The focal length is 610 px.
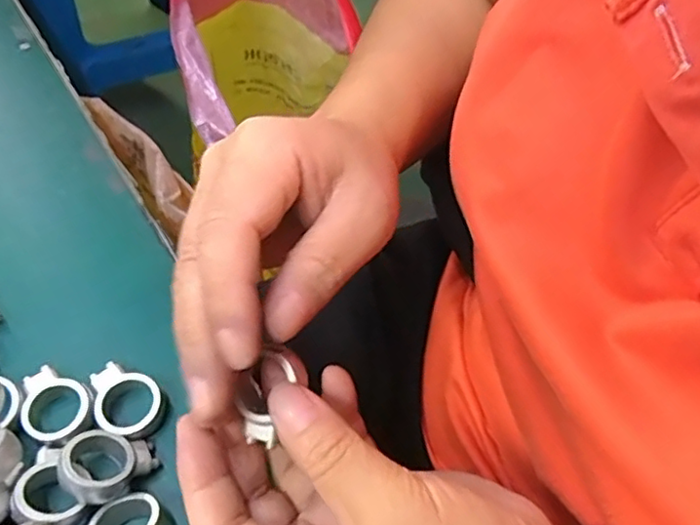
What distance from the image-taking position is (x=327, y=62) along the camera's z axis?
27.47 inches

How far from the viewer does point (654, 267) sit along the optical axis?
0.188 m

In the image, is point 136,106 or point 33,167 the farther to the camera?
point 136,106

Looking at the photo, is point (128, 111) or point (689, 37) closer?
point (689, 37)

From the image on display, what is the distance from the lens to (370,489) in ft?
0.567

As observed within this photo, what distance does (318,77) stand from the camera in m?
0.739

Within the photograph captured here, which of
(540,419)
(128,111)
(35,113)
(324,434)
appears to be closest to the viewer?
(324,434)

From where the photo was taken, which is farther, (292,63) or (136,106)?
(136,106)

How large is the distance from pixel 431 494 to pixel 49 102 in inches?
12.06

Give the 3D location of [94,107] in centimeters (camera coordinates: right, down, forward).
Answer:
(-29.7, -17.9, 70.9)

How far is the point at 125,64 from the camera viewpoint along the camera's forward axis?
3.907 feet

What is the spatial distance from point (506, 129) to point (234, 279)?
0.115 meters

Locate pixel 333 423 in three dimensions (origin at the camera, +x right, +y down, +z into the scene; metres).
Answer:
(-0.005, 0.050, 0.189)

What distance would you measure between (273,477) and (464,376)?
0.442ft

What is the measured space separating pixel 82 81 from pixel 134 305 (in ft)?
3.351

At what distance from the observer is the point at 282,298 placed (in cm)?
19.9

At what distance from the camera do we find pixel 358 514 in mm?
170

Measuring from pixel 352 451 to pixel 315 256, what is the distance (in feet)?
0.209

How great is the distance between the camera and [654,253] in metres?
0.187

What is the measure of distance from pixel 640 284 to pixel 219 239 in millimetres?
131

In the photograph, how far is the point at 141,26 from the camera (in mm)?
1481

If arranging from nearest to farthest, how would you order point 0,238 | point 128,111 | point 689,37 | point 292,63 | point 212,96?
point 689,37 < point 0,238 < point 212,96 < point 292,63 < point 128,111

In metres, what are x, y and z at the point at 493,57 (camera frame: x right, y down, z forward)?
(0.056, -0.080, 0.238)
